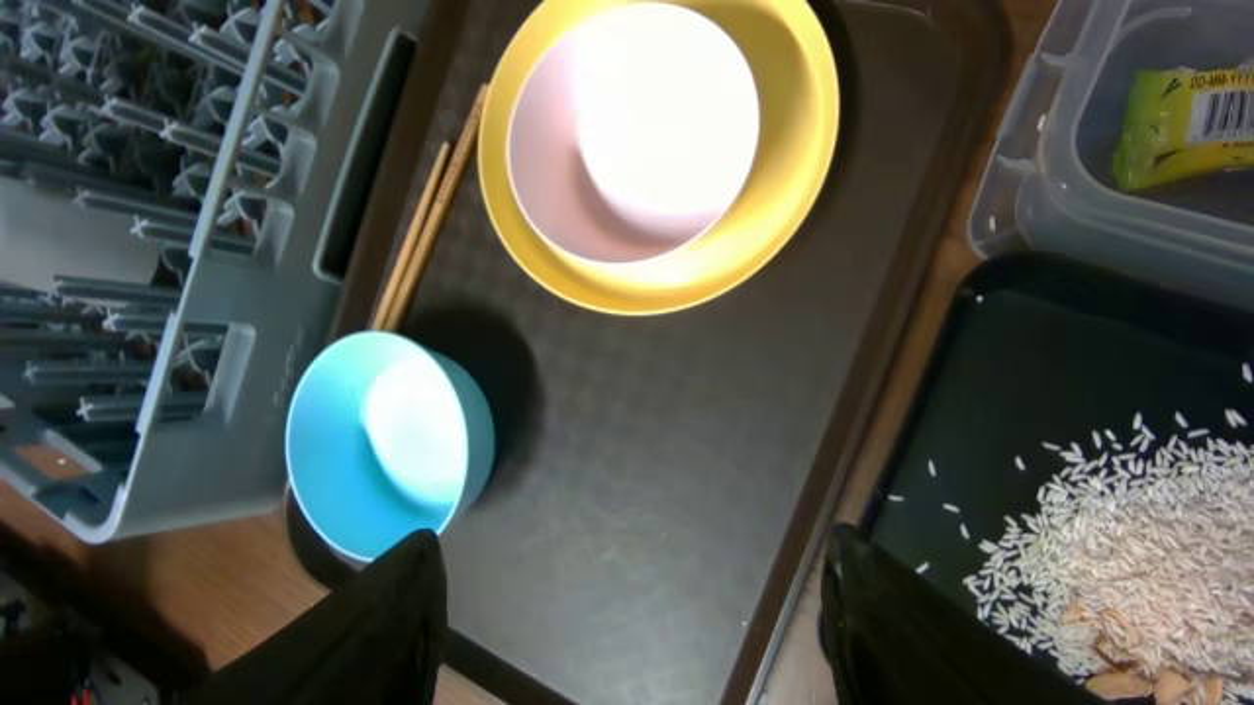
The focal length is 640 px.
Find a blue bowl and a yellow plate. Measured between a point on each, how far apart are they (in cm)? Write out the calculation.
Blue bowl: at (388, 441), depth ≈ 38.2 cm
Yellow plate: at (751, 235), depth ≈ 30.5 cm
Difference in the image plane ≈ 23.0 cm
Depth difference = 38.2 - 30.5 = 7.7 cm
Straight-line distance = sqrt(difference in the image plane^2 + depth difference^2) = sqrt(23.0^2 + 7.7^2) = 24.3 cm
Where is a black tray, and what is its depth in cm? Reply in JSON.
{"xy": [1078, 349], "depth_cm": 26.3}
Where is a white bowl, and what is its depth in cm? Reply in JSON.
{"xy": [637, 120], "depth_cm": 32.6}
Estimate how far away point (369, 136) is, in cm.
36.5
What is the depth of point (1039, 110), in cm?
26.8
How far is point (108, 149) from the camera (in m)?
0.457
